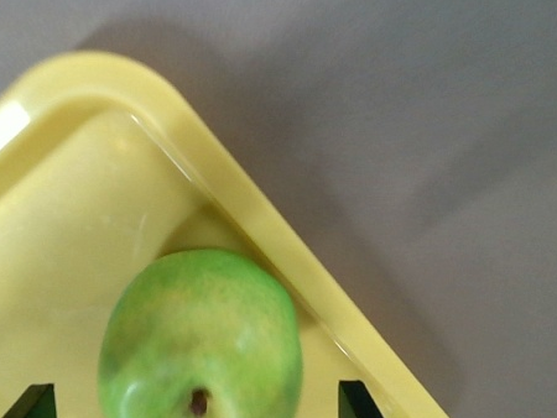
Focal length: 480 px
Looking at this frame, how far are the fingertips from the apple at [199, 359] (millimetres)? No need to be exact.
around 15mm

